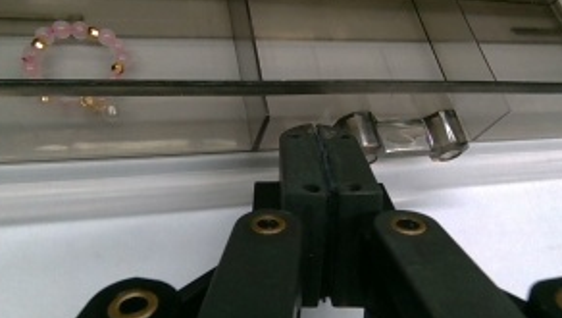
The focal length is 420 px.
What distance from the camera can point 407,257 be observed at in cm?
5.8

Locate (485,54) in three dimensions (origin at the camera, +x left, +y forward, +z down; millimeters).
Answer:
(-78, 158, -40)

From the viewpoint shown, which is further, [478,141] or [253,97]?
[478,141]

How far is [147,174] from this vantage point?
10.4 centimetres

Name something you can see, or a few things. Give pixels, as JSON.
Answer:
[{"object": "drawer", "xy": [72, 120]}]

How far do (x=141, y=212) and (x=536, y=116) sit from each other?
11.3cm

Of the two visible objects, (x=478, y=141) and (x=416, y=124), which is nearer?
(x=416, y=124)

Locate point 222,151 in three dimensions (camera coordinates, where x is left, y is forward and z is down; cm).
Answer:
(1.5, 10.5, -0.2)

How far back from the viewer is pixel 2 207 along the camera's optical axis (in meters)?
0.094

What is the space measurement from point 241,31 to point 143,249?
0.066 metres

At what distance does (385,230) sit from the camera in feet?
0.208

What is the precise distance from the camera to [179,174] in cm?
10.6

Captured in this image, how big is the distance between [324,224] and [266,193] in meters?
0.017

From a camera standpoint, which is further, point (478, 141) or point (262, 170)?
point (478, 141)

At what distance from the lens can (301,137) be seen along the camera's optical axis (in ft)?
0.298

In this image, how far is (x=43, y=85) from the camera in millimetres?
71

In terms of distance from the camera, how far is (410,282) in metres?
0.053
